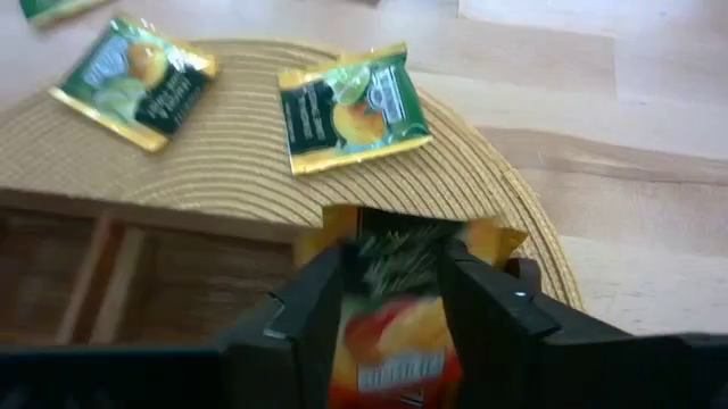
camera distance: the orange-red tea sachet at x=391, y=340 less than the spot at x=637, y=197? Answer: yes
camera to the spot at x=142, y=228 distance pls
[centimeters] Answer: Around 15.7 cm.
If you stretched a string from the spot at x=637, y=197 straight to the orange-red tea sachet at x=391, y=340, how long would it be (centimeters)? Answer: Looks like 16.2 cm.
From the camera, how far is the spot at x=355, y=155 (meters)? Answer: The depth is 0.197 m.
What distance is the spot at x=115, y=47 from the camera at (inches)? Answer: It's roughly 8.4 in from the lens.
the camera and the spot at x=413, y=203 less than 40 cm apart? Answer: yes
